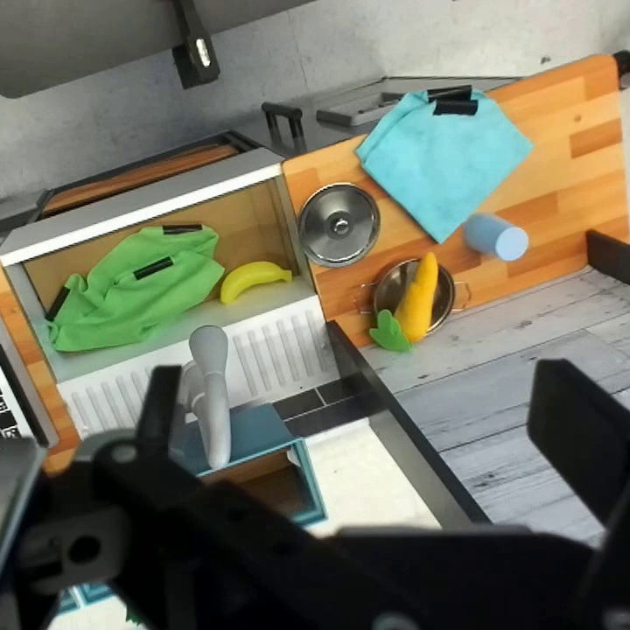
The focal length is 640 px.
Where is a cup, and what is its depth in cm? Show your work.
Pixel: (494, 235)
Endpoints: (463, 224), (526, 251)
Apparent size = √((526 - 463)² + (251 - 224)²) = 69 px
Actual size ≈ 7.7 cm
Depth = focal length × actual size / apparent size = 640 × 7.7 / 69 = 71.4 cm
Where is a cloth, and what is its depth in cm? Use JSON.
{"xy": [444, 162], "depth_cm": 69.3}
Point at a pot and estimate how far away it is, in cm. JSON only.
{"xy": [388, 288], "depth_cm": 74.5}
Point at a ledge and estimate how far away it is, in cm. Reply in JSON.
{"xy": [288, 351], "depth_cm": 78.1}
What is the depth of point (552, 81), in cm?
70.4
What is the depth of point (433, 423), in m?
0.598
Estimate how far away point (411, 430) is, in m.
0.547
